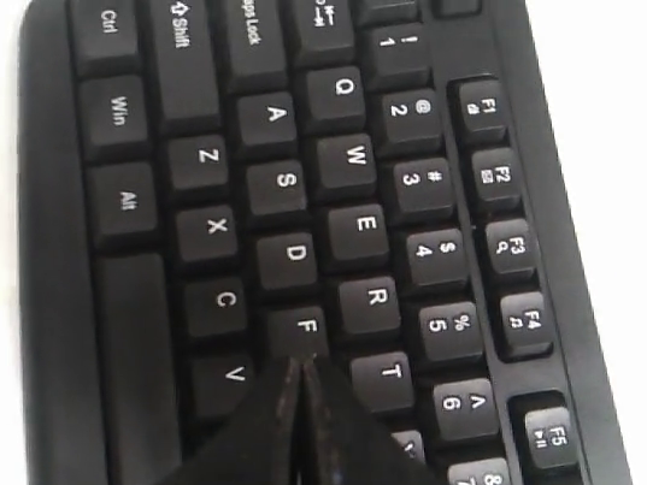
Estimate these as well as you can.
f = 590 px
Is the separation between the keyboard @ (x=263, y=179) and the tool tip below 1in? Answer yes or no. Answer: no
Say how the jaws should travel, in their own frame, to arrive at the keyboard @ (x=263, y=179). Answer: 0.3in left, 1.6in up, 1.9in forward
